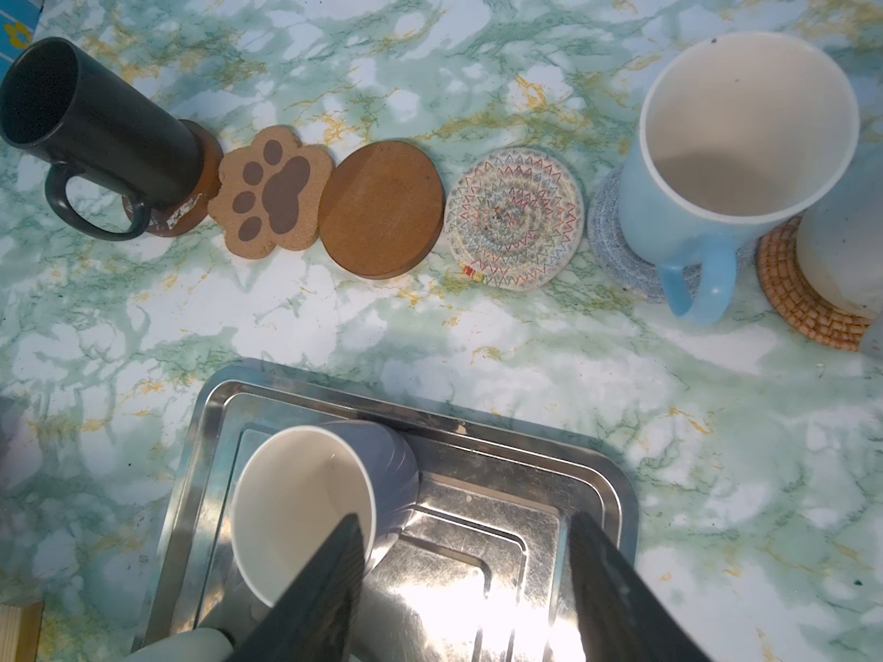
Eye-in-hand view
<question>Tell me whether the hand should shift up or down, as the wrist camera sees it, to point at the black mug near (94,120).</question>
<answer>The gripper, to aim squarely at the black mug near (94,120), must move in the image up.</answer>
<question>Distance between end-effector fingertips and the metal tray near (506,476)?</question>
<answer>Measured at the fingertips, my distance to the metal tray near (506,476) is 173 millimeters.</answer>
<question>Exercise: find the lateral displacement from the fingertips to the lavender mug near (392,469).</question>
<answer>The lateral move that lines the hand up with the lavender mug near (392,469) is 39 millimeters to the left.</answer>
<question>Side of the black mug near (94,120) with respect to the end effector: left or right?</question>
<answer>With respect to the fingers, the black mug near (94,120) is located on the left.</answer>
